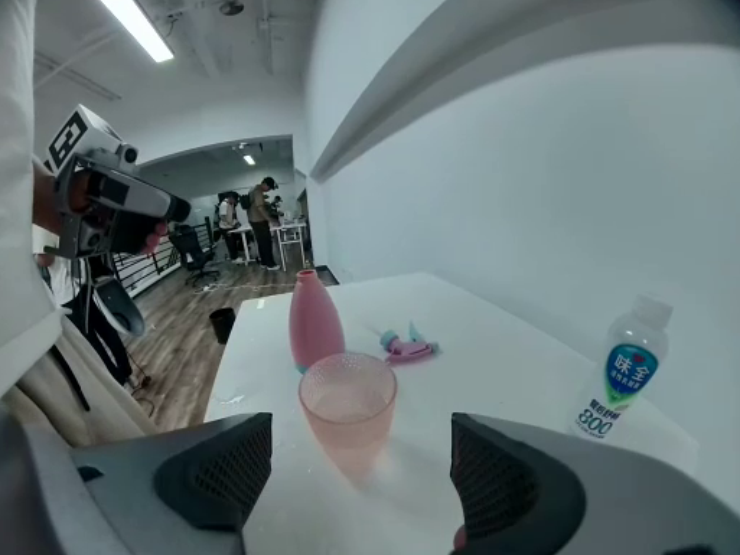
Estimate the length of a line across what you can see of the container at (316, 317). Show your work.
Physical span ≈ 7.0 cm
Edges: (288, 323), (338, 313)
Span in the image = √((338 − 288)² + (323 − 313)²) = 51 px
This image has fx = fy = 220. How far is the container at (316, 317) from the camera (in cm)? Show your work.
Distance from the camera = focal length × physical span / span in the image = 220 × 7.0 / 51 = 30.2 cm
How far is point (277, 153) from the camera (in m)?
4.293
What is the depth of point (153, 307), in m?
2.553
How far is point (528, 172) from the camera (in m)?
0.354
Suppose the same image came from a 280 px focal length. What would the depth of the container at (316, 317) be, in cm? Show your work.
Distance from the camera = focal length × physical span / span in the image = 280 × 7.0 / 51 = 38.4 cm
